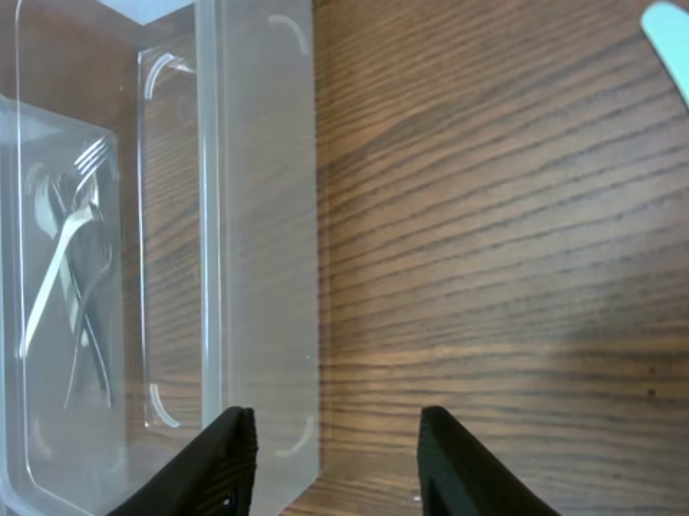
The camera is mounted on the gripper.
The range from the camera to pixel (x=678, y=83) is 0.186m.
Ranking pixel (x=381, y=457) and pixel (x=162, y=131) by depth, the farther comes out as pixel (x=162, y=131).
Weighing pixel (x=236, y=370) against pixel (x=551, y=85) for camera distance, the nearer is pixel (x=551, y=85).
The distance from the camera to pixel (x=663, y=187) is 0.190m.
